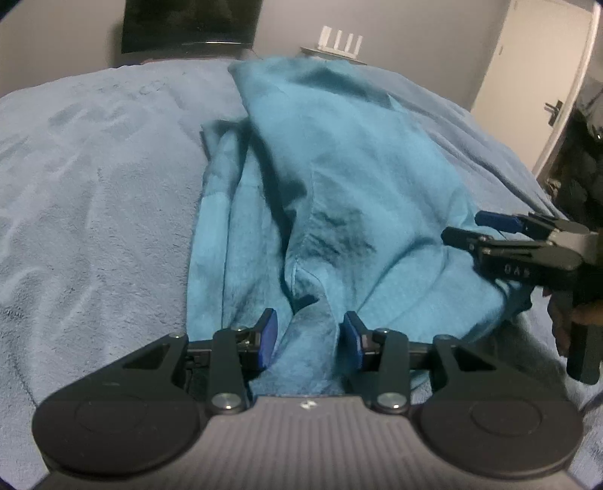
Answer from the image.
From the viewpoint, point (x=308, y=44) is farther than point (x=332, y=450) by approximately 141.6 centimeters.
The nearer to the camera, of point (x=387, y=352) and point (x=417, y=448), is point (x=417, y=448).
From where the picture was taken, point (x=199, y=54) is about 125.4 centimeters away.
